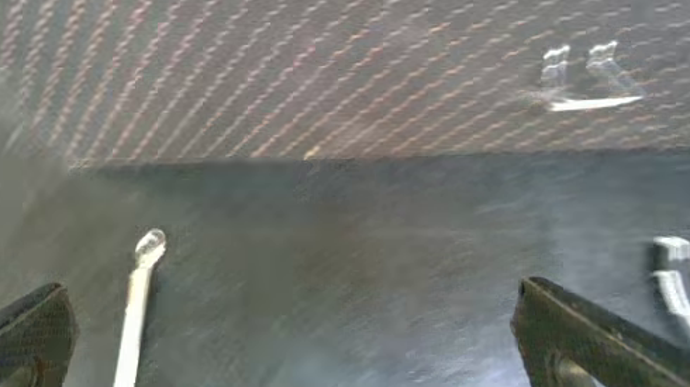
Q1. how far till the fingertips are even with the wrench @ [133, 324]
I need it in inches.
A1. 7.9 in forward.

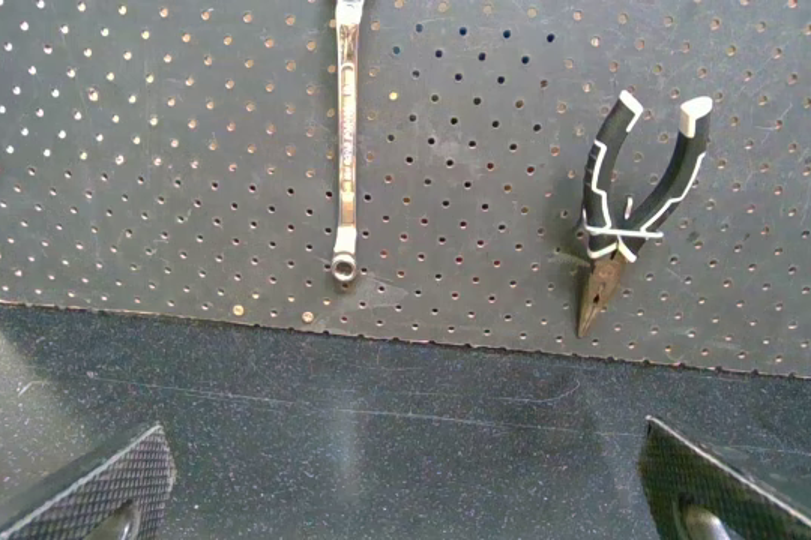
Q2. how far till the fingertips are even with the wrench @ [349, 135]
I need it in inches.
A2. 9.3 in forward.

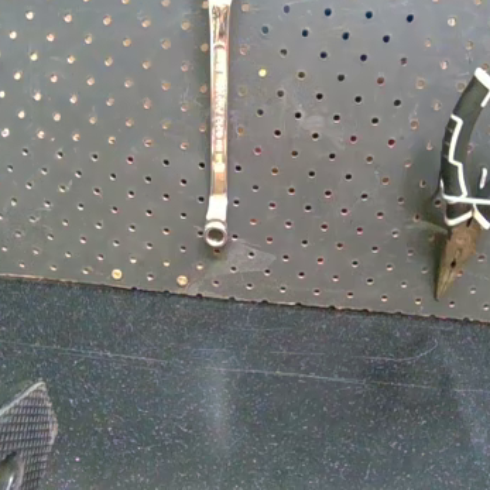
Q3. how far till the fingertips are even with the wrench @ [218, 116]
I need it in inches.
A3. 9.3 in forward.

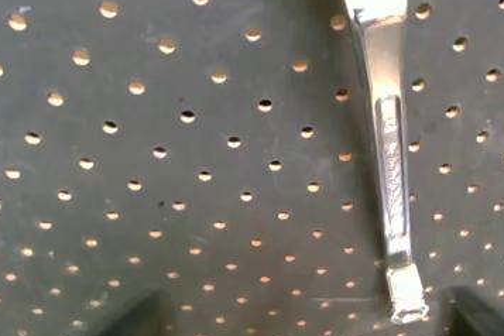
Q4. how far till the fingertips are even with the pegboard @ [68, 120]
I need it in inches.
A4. 2.4 in forward.

